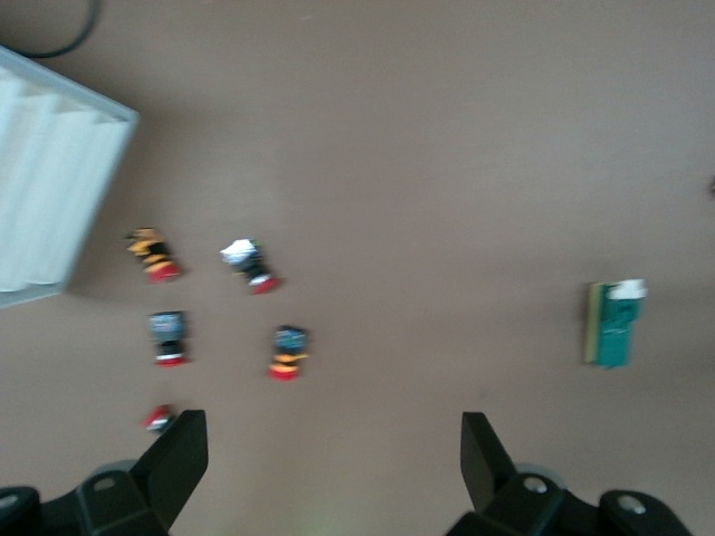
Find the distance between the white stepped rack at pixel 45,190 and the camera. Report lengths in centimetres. 51.4 centimetres
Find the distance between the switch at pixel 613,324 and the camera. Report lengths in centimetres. 61.2 centimetres
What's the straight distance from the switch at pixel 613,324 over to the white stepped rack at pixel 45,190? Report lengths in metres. 0.765 metres
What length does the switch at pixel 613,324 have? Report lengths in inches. 5.1 inches
